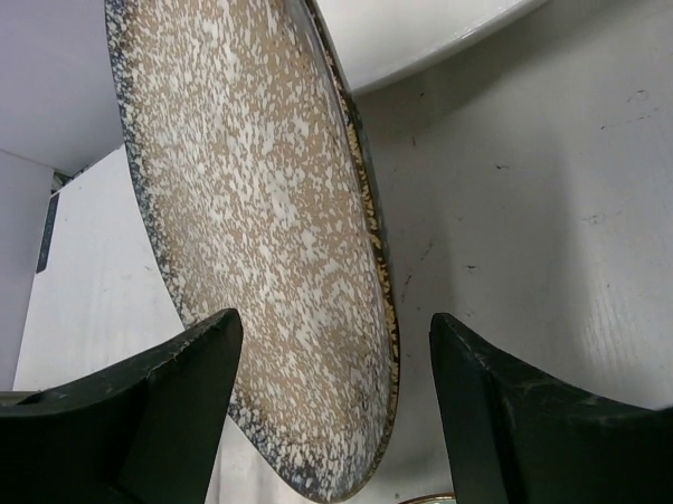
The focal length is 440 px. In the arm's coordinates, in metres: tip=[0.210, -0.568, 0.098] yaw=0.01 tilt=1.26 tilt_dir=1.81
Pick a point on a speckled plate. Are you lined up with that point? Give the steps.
Speckled plate: at (249, 164)
Where the gripper would land if lowered vertically: (340, 323)
Error right in the image ≈ -0.031 m
Error up in the image ≈ 0.064 m
Image right, in the arm's axes = (cos(yaw), sin(yaw)) = (cos(0.01), sin(0.01)) = (1.000, 0.010)
Image up, in the arm's axes = (-sin(yaw), cos(yaw)) = (-0.010, 1.000)
Move = error right × image right + error up × image up = -0.031 × (1.000, 0.010) + 0.064 × (-0.010, 1.000) = (-0.032, 0.064) m
Goal = tip + move = (0.210, -0.568) + (-0.032, 0.064) = (0.178, -0.504) m
Length of the move = √((-0.032)² + 0.064²) = 0.072 m
Lined up (within 0.02 m)? 0.072 ≥ 0.02, so no
